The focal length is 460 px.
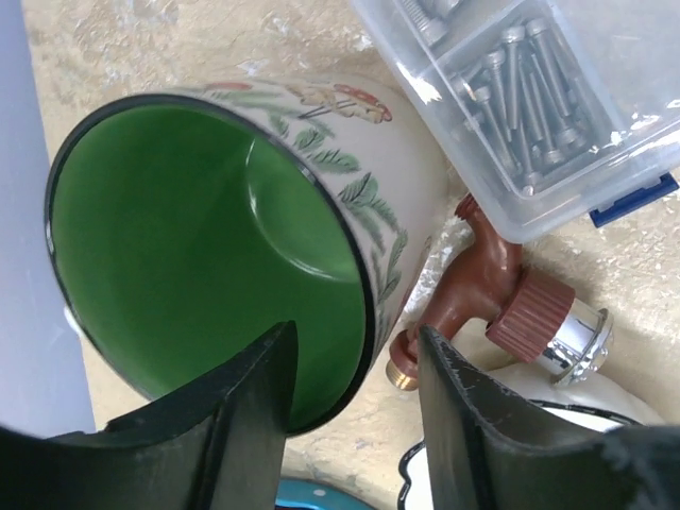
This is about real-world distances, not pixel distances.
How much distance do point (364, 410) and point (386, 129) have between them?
186 millimetres

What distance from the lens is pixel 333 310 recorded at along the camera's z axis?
20.4 centimetres

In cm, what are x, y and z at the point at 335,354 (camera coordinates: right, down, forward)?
(-0.1, 3.5, 16.3)

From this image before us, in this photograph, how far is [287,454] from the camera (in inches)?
12.35

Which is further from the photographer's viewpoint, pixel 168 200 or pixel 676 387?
pixel 676 387

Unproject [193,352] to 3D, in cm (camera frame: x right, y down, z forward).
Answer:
(-5.1, 3.4, 16.7)

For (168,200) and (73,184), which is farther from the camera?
(168,200)

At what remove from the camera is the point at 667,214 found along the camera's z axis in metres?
0.170

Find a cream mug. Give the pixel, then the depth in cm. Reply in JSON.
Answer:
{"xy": [210, 234], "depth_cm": 19.4}

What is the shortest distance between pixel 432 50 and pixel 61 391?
0.376 m

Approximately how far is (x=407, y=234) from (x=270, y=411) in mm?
59

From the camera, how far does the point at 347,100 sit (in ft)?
0.460

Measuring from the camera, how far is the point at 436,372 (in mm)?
99

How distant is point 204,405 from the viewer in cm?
8.4

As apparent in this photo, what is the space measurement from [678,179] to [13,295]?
37.2 cm

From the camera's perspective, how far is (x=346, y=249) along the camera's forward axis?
0.733 ft

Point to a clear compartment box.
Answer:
(582, 96)

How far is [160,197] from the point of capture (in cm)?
16.3

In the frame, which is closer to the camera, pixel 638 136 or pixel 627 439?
pixel 627 439
